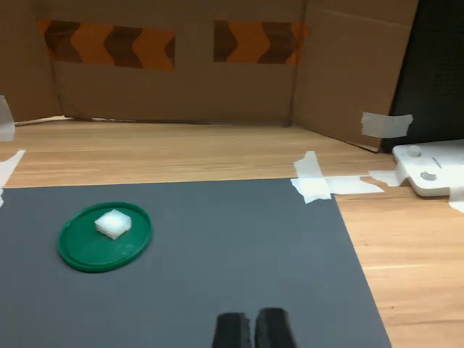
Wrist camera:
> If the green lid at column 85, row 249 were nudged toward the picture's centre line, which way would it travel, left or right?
right
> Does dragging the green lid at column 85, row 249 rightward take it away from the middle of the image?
no
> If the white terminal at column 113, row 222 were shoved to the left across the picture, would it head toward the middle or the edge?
the edge
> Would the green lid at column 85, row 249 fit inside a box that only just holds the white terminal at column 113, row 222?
no
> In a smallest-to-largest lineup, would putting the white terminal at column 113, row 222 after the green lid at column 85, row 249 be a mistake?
yes
